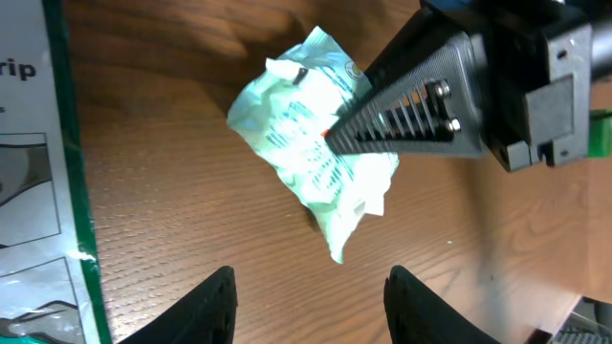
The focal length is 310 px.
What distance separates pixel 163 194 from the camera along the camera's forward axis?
156 millimetres

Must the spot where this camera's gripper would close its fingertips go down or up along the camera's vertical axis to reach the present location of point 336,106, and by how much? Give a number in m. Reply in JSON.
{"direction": "up", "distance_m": 0.067}

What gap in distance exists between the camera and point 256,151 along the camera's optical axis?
0.504ft

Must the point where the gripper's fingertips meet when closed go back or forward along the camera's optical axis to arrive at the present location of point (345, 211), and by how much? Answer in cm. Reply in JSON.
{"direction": "forward", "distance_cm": 7.7}

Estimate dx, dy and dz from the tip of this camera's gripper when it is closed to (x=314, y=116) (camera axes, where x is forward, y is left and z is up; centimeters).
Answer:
(5.9, -0.4, 6.2)

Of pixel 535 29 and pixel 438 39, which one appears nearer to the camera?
pixel 535 29

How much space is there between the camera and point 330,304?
231 millimetres

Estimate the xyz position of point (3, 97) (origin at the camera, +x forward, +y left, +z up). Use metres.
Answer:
(0.101, 0.100, 0.025)

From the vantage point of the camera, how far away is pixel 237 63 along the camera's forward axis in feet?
0.584

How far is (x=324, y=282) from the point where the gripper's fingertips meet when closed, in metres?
0.140

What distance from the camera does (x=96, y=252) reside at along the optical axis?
0.125 meters

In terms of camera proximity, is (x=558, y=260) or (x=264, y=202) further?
(x=558, y=260)

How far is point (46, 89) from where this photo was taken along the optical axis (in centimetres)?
10.8

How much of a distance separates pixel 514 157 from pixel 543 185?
0.510 m

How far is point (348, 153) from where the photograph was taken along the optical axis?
0.532 ft

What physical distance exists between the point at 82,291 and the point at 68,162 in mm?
51

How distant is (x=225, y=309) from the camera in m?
0.089

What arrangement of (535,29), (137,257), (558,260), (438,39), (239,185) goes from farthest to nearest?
(558,260), (239,185), (137,257), (438,39), (535,29)

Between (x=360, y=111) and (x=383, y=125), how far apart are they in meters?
0.018

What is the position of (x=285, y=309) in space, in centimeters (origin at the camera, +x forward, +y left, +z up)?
(20.6, 1.5, -9.1)

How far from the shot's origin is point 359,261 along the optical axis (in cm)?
24.8

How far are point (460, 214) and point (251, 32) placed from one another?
29.6cm

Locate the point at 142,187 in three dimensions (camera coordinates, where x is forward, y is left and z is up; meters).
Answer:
(0.150, 0.080, -0.007)

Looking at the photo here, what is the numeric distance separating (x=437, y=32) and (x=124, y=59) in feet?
0.464

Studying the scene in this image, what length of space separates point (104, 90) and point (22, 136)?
1.64 inches

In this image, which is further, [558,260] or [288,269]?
[558,260]

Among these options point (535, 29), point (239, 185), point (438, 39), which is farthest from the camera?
point (239, 185)
